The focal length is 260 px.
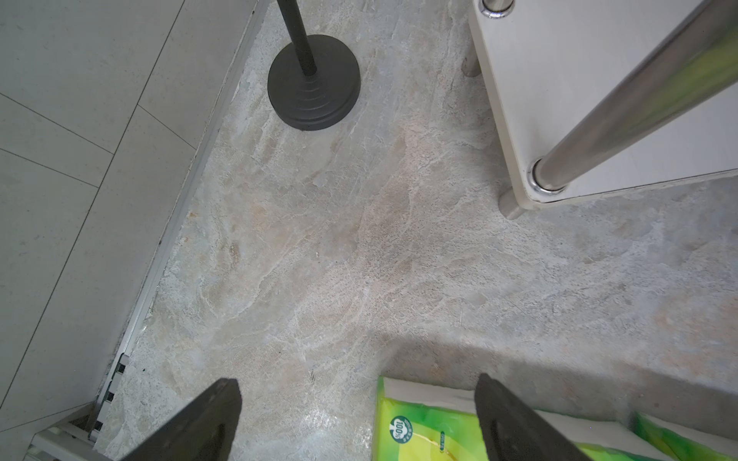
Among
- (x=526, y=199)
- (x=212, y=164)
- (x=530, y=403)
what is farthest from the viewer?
(x=212, y=164)

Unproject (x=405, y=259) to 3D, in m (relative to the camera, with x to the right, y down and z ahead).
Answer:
(0.047, 0.018, 0.263)

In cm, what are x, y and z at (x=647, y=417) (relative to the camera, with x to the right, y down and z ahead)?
(23.6, 13.5, 21.0)

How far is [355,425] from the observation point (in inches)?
9.45

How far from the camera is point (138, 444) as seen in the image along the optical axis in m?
0.26

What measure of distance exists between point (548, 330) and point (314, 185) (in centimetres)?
26.7

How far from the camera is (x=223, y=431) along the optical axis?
0.08 m

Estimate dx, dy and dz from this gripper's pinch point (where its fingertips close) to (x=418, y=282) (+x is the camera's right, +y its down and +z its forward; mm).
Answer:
(59, -10, 162)

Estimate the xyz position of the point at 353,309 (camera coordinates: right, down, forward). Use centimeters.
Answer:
(-0.6, 6.5, 26.0)

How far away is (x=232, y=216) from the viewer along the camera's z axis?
29.3cm

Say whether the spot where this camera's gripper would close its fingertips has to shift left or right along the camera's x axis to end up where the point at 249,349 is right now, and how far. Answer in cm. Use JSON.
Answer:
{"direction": "left", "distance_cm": 11.2}

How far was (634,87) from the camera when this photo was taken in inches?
4.81

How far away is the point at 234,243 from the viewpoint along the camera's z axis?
0.29 metres

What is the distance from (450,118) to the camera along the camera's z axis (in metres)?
0.29

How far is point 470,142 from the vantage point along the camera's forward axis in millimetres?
279

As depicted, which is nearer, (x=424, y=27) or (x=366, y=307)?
(x=366, y=307)

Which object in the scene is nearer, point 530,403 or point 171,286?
point 530,403

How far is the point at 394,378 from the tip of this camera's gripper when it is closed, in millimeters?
169

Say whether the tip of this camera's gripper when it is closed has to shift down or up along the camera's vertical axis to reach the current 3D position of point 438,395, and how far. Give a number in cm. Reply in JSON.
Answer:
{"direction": "down", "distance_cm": 6.6}

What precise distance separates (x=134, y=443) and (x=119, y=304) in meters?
0.14

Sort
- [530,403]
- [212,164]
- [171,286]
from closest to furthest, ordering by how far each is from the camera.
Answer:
[530,403], [171,286], [212,164]

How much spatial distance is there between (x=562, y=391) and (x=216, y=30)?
541 mm

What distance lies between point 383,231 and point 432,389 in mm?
143

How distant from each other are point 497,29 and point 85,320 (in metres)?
0.50

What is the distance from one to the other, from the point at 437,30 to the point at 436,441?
1.277 feet

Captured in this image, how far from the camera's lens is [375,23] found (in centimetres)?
32.1

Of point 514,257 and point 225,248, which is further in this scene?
point 225,248
